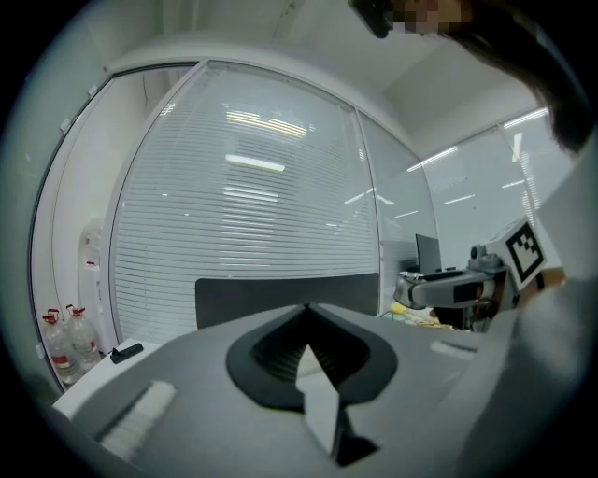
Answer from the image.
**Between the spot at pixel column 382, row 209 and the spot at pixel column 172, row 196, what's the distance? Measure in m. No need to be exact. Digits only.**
1.04

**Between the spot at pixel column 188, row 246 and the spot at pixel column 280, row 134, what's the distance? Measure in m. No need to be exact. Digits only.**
0.62

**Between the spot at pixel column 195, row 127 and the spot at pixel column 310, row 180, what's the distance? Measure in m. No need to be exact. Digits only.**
0.56

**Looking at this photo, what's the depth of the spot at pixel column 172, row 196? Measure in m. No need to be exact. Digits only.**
0.37

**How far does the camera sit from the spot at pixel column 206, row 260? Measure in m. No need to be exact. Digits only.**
0.40

